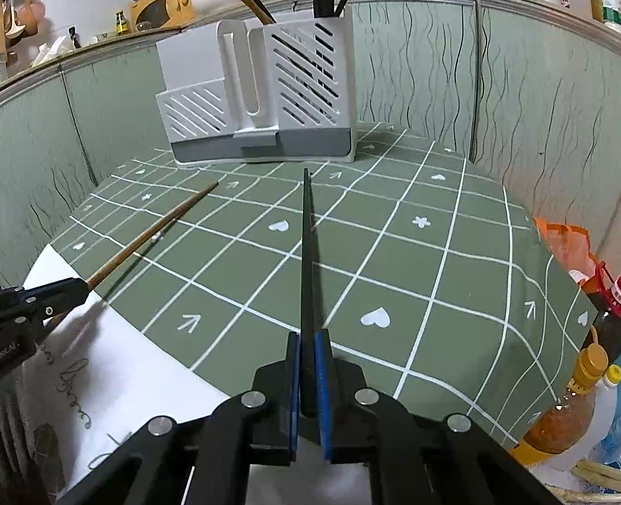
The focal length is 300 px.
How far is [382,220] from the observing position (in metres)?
0.223

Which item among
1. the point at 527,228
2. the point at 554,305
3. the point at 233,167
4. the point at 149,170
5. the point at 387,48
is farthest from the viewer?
the point at 387,48

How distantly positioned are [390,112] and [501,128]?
27.1 centimetres

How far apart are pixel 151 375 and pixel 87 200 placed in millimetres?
335

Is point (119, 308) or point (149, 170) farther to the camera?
point (149, 170)

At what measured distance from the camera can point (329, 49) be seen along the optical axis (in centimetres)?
23.9

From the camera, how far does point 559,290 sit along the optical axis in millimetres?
173

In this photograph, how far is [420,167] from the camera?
0.301m

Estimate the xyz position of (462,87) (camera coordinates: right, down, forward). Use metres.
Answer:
(0.337, -0.370, 0.524)

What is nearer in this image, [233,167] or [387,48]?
[233,167]

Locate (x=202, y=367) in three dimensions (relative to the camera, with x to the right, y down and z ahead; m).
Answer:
(-0.055, 0.058, 0.137)

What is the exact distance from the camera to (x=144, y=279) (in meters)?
0.193

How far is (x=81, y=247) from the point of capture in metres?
0.240

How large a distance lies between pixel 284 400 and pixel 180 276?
0.470ft

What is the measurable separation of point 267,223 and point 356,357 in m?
0.132

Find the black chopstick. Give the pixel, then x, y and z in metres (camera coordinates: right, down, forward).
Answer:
[306,246], at (-0.003, -0.004, 0.195)

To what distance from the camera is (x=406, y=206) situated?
0.775ft

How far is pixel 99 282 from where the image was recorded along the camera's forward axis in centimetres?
18.1
